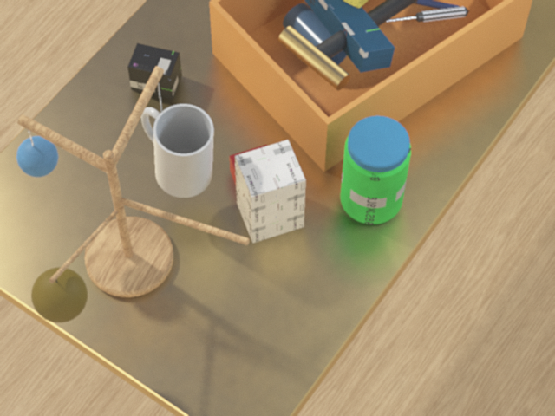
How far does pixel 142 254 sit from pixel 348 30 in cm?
41.2

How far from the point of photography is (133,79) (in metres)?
1.86

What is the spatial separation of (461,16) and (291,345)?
0.54m

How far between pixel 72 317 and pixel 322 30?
58.1 centimetres

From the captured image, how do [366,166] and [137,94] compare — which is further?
[137,94]

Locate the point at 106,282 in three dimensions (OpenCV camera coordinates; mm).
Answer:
(-226, 99, 1715)

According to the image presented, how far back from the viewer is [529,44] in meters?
1.93

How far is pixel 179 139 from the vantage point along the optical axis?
1716 millimetres

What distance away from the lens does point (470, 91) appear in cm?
188.6

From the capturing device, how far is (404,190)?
1.75m

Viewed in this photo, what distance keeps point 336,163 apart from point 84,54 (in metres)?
1.23

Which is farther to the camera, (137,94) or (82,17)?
(82,17)

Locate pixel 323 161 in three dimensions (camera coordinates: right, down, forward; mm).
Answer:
(64, -64, 1797)

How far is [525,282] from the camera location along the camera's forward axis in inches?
103.54

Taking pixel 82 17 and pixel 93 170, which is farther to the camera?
pixel 82 17

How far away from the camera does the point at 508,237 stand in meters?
2.68

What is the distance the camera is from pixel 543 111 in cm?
283.7

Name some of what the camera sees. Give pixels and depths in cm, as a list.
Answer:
- pen (435, 4): 195.0 cm
- hammer (335, 44): 177.1 cm
